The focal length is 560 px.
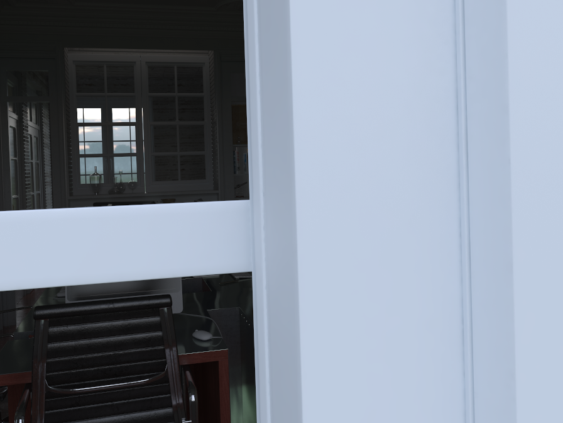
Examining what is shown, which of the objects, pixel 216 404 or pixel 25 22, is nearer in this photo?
pixel 216 404

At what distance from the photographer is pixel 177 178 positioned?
6.02 m

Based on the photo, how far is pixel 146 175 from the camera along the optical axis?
5908mm

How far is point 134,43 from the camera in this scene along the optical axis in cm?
547

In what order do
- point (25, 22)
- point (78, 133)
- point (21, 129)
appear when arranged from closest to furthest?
point (25, 22) < point (78, 133) < point (21, 129)

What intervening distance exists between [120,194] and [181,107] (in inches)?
45.8

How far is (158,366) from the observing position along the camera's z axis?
189cm

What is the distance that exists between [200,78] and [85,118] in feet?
4.24

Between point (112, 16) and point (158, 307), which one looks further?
point (112, 16)

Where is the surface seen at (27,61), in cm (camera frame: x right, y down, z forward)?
(-244, -144, 521)

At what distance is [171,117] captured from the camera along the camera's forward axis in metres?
5.96

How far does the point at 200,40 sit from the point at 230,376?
3.86m

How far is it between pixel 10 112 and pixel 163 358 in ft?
17.0

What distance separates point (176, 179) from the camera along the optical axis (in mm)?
6023

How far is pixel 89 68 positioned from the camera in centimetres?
570

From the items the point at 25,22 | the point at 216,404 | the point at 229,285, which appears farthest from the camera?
the point at 25,22

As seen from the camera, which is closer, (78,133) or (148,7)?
(148,7)

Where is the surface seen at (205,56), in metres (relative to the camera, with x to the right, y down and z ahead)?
(-0.84, -1.69, 5.98)

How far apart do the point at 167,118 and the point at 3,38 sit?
174 centimetres

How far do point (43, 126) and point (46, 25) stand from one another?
328 cm

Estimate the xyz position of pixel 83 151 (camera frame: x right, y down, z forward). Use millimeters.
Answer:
(-2069, -627, 5748)

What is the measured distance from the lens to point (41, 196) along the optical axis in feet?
26.5

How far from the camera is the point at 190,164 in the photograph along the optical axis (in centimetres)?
605
